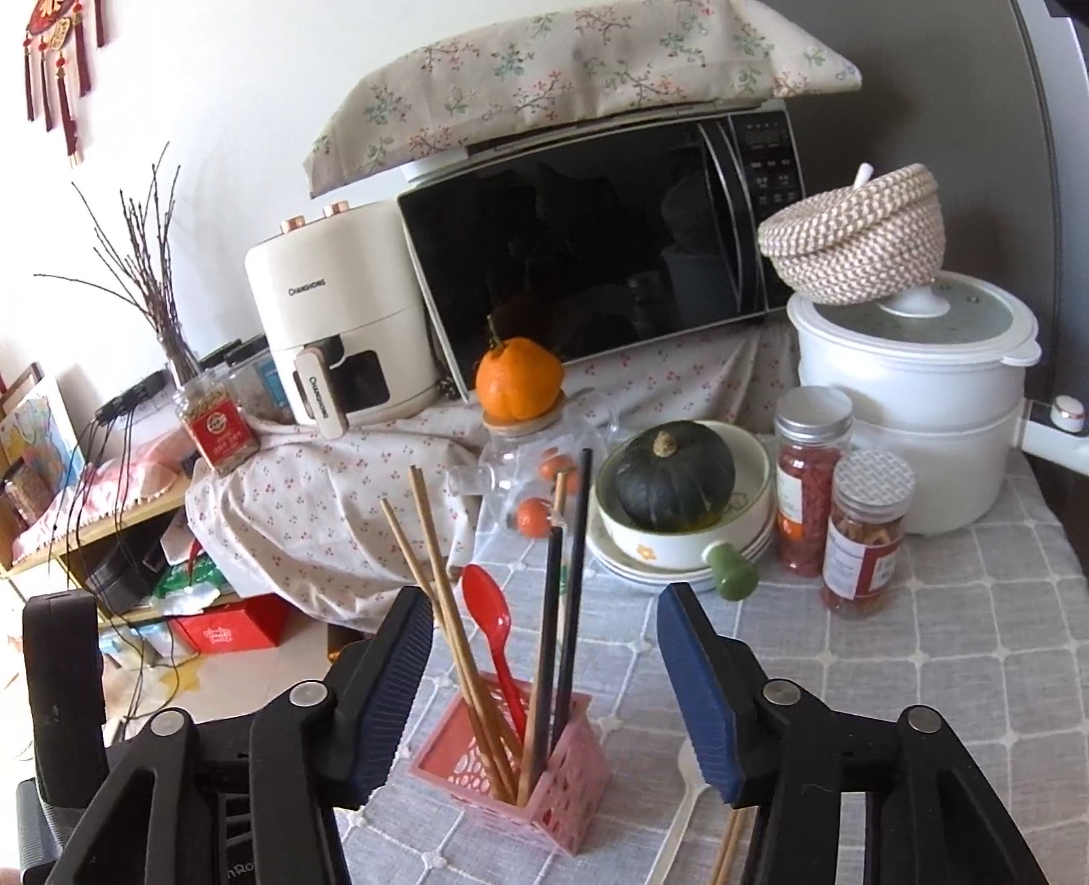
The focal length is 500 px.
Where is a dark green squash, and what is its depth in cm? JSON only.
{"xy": [674, 474], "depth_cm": 36.8}
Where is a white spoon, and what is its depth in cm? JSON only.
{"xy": [667, 856], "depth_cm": 21.6}
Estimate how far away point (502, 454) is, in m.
0.478
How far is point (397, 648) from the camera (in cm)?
9.8
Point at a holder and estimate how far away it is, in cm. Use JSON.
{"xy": [557, 815], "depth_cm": 21.1}
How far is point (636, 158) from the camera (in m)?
0.450
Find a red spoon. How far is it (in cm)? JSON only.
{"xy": [485, 600], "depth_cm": 24.8}
